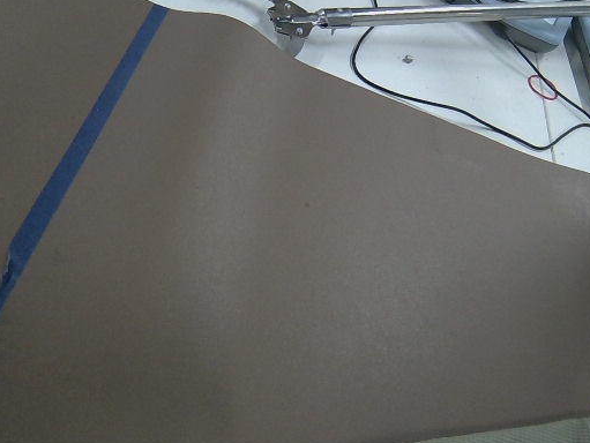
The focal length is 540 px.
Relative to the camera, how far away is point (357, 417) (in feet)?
0.784

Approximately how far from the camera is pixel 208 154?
293 millimetres

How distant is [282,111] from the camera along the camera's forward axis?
1.087 ft

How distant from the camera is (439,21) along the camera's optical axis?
597 mm

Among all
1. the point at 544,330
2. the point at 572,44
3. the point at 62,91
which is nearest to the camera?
the point at 62,91

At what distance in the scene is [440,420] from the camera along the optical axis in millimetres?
252

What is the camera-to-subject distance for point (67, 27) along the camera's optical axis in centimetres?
30.9

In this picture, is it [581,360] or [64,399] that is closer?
[64,399]

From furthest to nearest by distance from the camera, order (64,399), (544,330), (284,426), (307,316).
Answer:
1. (544,330)
2. (307,316)
3. (284,426)
4. (64,399)

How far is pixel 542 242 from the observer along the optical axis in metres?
0.346

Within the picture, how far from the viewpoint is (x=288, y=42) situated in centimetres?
53.4

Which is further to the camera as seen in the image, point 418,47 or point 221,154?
point 418,47

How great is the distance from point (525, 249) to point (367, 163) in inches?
4.46

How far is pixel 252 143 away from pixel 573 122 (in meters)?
0.496

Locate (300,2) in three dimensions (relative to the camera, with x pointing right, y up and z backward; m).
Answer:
(0.006, 0.240, -0.593)

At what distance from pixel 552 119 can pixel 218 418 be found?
568mm

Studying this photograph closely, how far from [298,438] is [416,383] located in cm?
6.8

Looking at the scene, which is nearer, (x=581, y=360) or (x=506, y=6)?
(x=581, y=360)

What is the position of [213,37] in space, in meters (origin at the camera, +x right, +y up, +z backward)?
(-0.052, 0.118, -0.345)

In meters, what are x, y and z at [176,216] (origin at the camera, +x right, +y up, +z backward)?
(-0.059, 0.003, -0.264)

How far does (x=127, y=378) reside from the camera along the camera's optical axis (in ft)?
0.706

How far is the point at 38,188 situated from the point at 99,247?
1.61 inches

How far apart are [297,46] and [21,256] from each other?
1.236 ft
